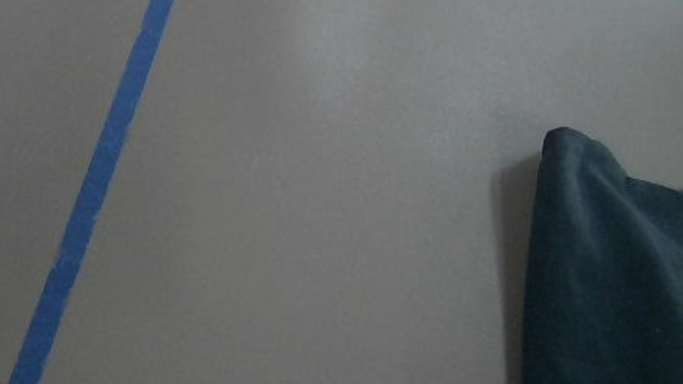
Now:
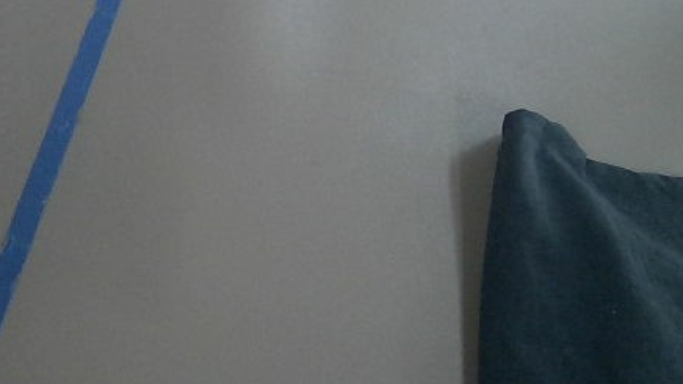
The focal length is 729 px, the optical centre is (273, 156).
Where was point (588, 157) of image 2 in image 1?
[627, 175]
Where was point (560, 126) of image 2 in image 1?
[600, 143]
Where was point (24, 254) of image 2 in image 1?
[75, 269]
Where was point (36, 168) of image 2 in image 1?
[87, 184]
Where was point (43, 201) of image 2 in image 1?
[93, 216]
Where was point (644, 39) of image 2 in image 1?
[681, 57]
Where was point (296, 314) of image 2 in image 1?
[342, 330]
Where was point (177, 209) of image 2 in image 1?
[224, 224]
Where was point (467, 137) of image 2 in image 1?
[507, 153]
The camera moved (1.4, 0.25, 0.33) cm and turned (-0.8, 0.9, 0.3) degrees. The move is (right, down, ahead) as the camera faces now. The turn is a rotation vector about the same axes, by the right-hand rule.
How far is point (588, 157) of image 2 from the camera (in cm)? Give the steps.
Match in image 1: (627, 175)
Lens distortion: small
Corrected for the turn = (627, 175) rotated by (0.8, -0.9, -0.3) degrees = (613, 163)
Shift in x = 613 - 588 = 25 px
Pixels from centre = 613 - 273 = 340 px
Depth = (focal length * move right - pixels from centre * move ahead) / shift = (729 * 1.4 - 340 * 0.33) / 25 = (1020.6 - 112.2) / 25 = 908.4 / 25 = 36.3 cm
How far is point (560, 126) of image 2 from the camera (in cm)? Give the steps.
Match in image 1: (600, 143)
Lens distortion: small
Corrected for the turn = (600, 143) rotated by (0.8, -0.9, -0.3) degrees = (586, 131)
Shift in x = 586 - 560 = 26 px
Pixels from centre = 586 - 273 = 313 px
Depth = (focal length * move right - pixels from centre * move ahead) / shift = (729 * 1.4 - 313 * 0.33) / 26 = (1020.6 - 103.29) / 26 = 917.31 / 26 = 35.3 cm
